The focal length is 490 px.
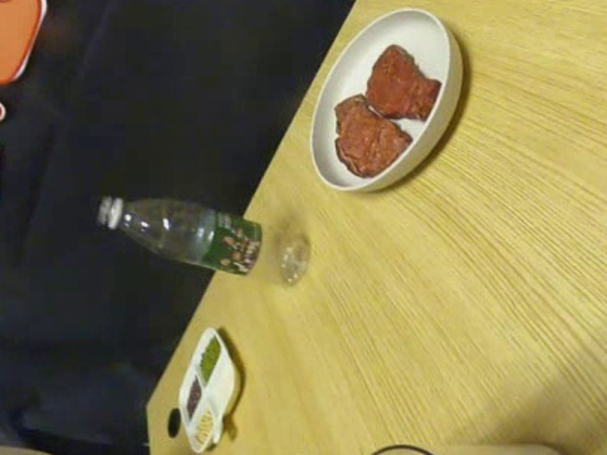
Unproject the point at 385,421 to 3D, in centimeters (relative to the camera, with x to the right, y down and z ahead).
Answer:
(6.8, 16.5, 33.8)

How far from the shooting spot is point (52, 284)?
0.770 meters

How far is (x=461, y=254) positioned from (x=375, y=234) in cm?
11.2

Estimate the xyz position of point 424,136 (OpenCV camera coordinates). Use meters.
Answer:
(0.095, -0.080, 0.359)

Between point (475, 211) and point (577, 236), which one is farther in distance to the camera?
point (475, 211)

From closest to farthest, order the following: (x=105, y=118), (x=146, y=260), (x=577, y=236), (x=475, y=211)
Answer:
(x=577, y=236)
(x=475, y=211)
(x=105, y=118)
(x=146, y=260)

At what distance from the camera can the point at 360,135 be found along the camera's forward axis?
464 millimetres

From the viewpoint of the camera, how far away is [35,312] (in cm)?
79.4

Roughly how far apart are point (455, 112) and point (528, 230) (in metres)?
0.140

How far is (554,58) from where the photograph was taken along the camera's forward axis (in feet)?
0.942

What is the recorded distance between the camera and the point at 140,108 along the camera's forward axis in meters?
0.637

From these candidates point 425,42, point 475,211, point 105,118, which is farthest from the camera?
point 105,118

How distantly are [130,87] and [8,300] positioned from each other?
50.5cm

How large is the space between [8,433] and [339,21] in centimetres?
130.2

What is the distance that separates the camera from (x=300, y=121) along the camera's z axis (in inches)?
25.41

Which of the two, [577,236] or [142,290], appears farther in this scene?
[142,290]

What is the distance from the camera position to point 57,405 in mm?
1011

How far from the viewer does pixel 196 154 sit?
707 millimetres

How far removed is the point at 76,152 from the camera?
644 mm

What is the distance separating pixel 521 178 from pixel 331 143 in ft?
0.803

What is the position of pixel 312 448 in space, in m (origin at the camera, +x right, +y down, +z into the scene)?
(0.015, 0.231, 0.405)

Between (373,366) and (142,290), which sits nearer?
(373,366)

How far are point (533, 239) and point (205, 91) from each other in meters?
0.517
